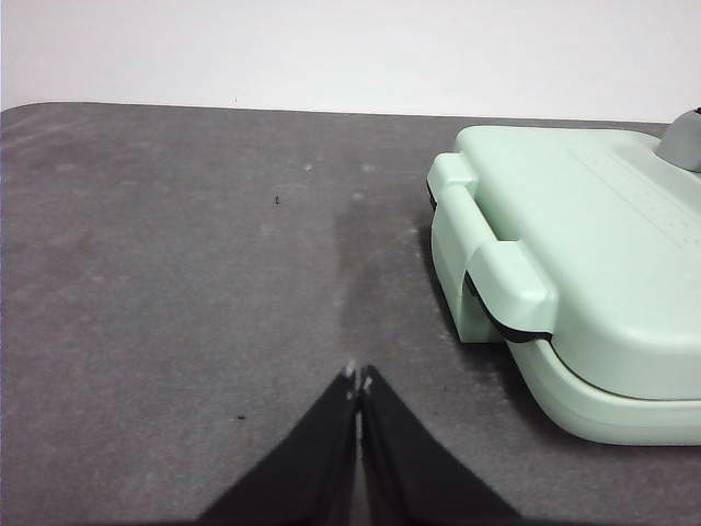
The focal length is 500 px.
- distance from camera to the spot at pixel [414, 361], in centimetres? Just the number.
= 29.6
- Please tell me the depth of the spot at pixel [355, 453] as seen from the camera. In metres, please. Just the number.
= 0.110
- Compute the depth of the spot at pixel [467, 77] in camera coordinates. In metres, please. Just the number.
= 0.688
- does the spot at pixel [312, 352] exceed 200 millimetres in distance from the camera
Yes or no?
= Yes
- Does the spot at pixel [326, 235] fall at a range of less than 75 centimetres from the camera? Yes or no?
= Yes
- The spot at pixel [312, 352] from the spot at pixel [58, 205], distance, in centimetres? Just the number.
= 28.6
